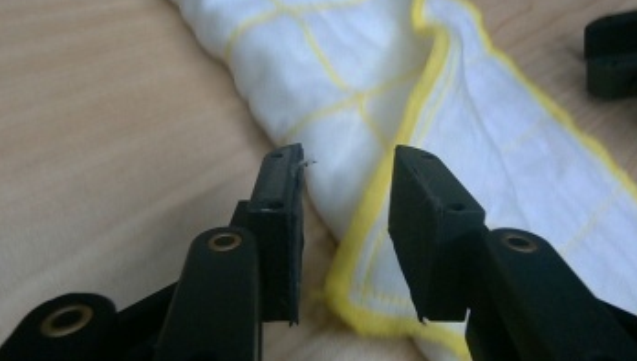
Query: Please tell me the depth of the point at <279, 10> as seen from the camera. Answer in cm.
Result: 16.1 centimetres
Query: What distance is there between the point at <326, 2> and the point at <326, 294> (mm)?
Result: 126 millimetres
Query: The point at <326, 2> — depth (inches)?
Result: 7.0 inches
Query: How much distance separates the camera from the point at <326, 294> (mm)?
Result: 128 millimetres
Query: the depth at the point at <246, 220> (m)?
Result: 0.076 metres
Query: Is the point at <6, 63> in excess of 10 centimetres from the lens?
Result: yep
